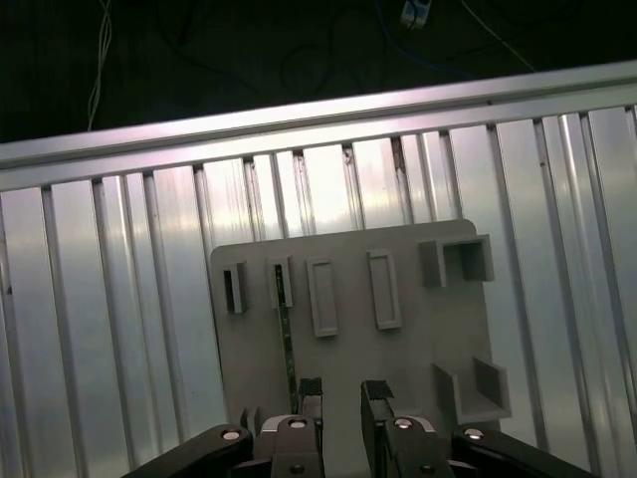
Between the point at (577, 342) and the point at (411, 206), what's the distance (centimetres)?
Straight line: 17cm.

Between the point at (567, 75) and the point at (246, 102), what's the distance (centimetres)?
Straight line: 95cm.

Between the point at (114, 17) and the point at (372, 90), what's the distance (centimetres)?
Straight line: 78cm.

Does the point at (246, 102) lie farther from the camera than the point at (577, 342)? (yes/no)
yes

